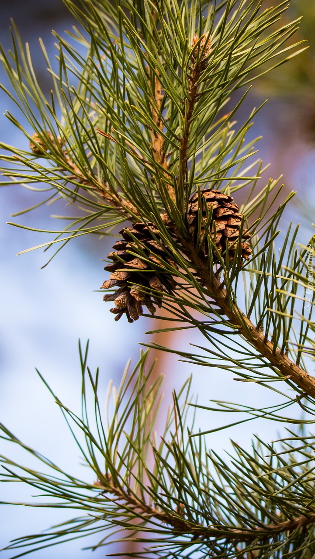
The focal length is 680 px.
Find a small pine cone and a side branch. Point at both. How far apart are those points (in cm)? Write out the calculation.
Small pine cone: pixel (136, 272), depth ≈ 29.9 cm
Side branch: pixel (159, 137), depth ≈ 33.6 cm
Offset in the image plane ≈ 6.8 cm
Depth offset = 33.6 − 29.9 = 3.7 cm
Straight-line distance = √(offset in the image plane² + depth offset²) = √(6.8² + 3.7²) = 7.7 cm
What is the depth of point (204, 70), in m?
0.290
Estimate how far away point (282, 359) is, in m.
0.300
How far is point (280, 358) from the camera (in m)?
0.300
